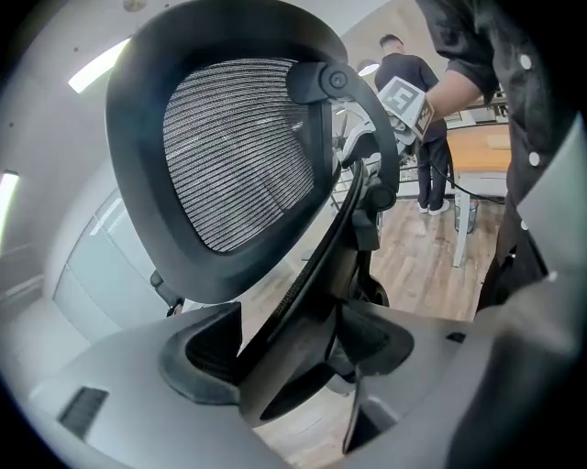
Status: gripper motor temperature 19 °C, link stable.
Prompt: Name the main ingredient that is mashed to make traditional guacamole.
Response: Avocado

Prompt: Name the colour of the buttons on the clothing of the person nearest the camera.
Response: The buttons are white.

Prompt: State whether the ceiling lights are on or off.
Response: The ceiling lights are on.

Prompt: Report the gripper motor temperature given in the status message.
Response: 19 °C

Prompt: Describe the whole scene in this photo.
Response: A black mesh chair part, apparently a headrest on a curved support, fills much of a wide-angle view, with grey gripper parts at the bottom edge. Someone in dark clothing with white buttons stands close by on the right, holding a pale device. Behind them, another person in dark clothes stands with their back to the camera in a bright room with a wood-look floor.

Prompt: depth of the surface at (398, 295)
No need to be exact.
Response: ~0.79 metres

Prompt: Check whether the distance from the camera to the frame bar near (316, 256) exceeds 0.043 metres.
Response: Yes

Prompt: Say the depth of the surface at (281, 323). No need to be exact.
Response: ~0.08 metres

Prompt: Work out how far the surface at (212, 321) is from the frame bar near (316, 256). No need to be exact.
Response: ~0.08 metres

